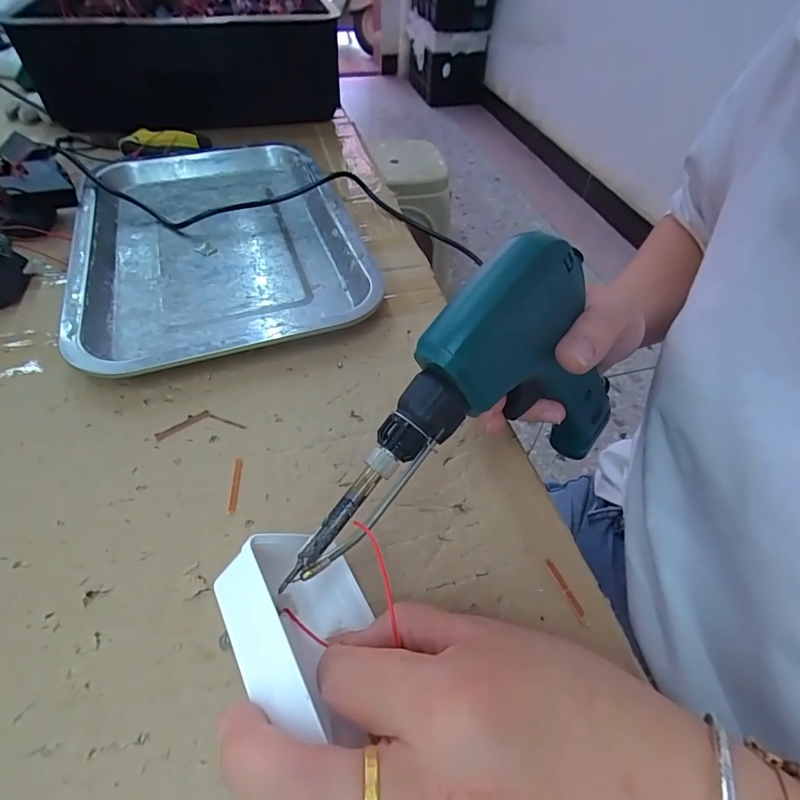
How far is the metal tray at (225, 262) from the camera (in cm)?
37.4
